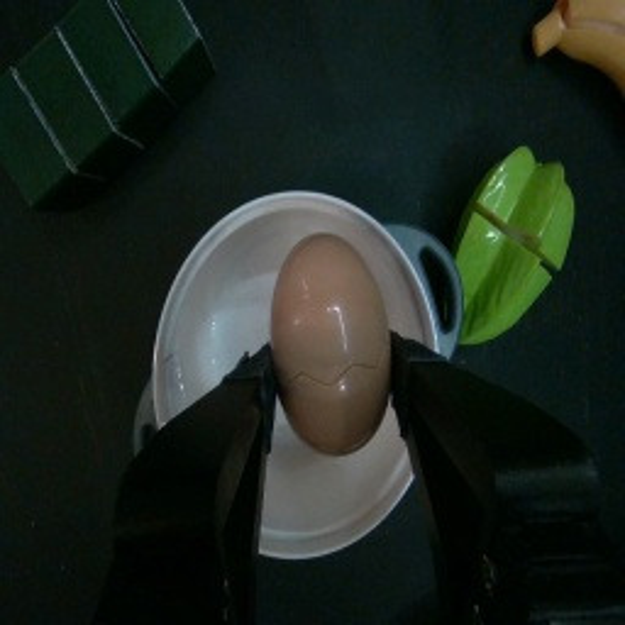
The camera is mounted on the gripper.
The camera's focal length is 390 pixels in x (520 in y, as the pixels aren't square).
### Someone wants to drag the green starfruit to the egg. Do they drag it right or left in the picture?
left

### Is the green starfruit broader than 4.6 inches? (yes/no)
no

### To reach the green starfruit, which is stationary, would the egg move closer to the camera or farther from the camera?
farther

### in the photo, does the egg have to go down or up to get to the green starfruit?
up

